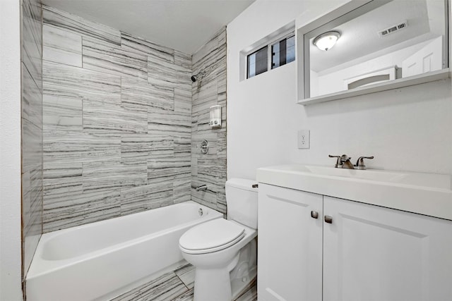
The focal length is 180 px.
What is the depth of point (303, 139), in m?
1.306
